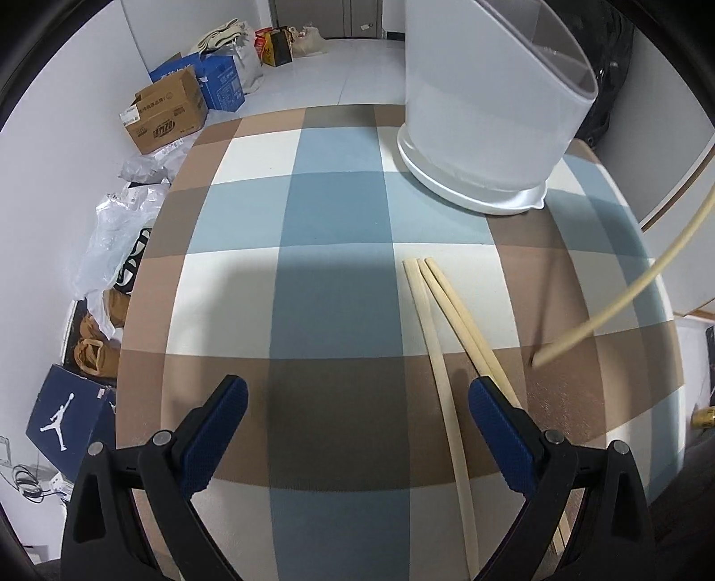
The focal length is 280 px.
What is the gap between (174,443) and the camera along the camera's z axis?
6.0 centimetres

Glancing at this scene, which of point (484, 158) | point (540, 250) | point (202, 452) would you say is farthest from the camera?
point (540, 250)

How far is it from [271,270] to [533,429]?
139 millimetres

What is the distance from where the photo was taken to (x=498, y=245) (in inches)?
5.85

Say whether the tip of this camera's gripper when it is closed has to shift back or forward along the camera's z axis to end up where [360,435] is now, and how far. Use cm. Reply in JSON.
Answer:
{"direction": "back", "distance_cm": 1.9}

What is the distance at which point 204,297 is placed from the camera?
5.37 inches

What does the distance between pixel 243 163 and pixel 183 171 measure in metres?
0.060

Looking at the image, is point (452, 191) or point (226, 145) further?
point (226, 145)

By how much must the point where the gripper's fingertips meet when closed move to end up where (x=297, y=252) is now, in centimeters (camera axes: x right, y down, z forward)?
(-3.2, -6.4, 1.6)

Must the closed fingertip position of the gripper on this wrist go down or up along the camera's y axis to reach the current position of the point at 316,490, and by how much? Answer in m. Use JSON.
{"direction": "down", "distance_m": 0.048}

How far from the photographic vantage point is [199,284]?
14.0cm

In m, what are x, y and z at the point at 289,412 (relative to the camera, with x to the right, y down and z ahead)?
(-0.030, 0.049, 0.115)

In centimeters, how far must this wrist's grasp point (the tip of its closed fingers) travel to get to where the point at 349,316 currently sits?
3.0

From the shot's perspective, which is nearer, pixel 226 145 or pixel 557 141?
pixel 557 141

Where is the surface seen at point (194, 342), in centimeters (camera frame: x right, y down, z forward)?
(-8.6, 2.0, 12.7)

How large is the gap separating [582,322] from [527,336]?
49 mm

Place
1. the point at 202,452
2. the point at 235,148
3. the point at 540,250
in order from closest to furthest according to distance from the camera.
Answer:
the point at 202,452 → the point at 540,250 → the point at 235,148

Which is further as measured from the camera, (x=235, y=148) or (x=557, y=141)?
(x=235, y=148)

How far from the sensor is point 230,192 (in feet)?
0.546

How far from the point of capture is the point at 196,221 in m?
0.158

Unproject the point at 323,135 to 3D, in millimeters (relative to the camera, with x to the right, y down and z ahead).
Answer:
(-27, -136, 190)

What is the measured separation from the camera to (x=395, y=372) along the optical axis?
0.122 meters

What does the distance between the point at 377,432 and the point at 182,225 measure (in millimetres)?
175

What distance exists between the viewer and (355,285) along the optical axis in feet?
0.456

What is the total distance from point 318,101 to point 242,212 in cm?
110.7

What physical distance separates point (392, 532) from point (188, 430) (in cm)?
9.7

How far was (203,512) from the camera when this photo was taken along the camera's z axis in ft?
0.302
